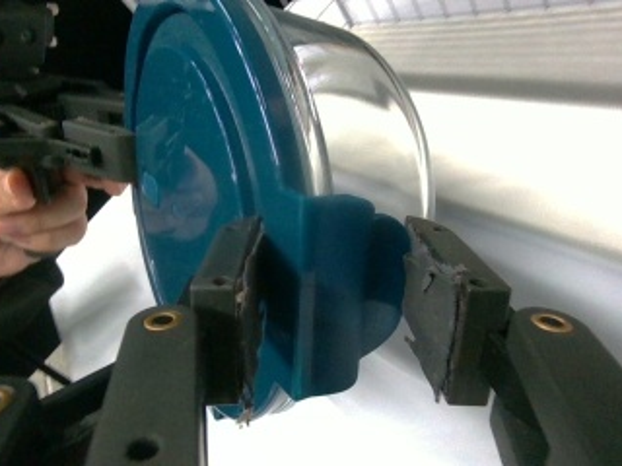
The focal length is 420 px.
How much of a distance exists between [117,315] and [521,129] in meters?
0.347

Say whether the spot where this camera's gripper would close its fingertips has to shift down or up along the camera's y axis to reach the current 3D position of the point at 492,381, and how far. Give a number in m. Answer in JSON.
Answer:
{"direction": "down", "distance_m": 0.019}

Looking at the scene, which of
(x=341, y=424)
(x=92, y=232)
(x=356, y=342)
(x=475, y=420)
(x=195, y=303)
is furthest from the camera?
(x=92, y=232)

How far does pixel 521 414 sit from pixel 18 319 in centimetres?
37.3

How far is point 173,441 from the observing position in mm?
45

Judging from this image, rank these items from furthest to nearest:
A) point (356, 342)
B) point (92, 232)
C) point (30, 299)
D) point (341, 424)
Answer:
point (92, 232)
point (30, 299)
point (341, 424)
point (356, 342)

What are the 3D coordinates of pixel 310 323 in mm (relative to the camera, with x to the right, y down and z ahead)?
(0, 19, 89)

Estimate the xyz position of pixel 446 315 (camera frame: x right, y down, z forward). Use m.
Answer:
(0.024, 0.015, 0.078)

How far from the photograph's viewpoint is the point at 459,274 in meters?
0.076

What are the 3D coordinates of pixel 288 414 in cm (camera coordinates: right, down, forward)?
(-1.2, 9.8, 22.7)

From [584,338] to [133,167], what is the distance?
18.1cm

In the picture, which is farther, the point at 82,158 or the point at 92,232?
the point at 92,232

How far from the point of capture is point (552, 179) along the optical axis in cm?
20.9

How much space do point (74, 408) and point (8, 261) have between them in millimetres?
271

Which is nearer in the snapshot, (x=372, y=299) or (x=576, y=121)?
(x=372, y=299)

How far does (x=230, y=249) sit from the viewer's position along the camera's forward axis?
0.079 m

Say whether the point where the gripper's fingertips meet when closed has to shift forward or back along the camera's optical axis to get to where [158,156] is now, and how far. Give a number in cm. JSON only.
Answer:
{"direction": "forward", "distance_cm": 5.9}

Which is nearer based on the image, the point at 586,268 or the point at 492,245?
the point at 586,268

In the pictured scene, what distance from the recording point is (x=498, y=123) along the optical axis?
247mm

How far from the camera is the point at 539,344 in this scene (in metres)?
0.065

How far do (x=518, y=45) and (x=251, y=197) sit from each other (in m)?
0.253

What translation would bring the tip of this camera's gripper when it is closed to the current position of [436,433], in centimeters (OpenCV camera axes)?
(5.1, 8.0, 7.1)

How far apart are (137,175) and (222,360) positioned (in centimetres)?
14.8

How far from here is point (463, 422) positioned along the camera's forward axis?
0.181m

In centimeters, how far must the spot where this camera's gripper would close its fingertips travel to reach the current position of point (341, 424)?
13.0

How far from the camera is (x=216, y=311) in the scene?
69 mm

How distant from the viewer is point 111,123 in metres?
0.234
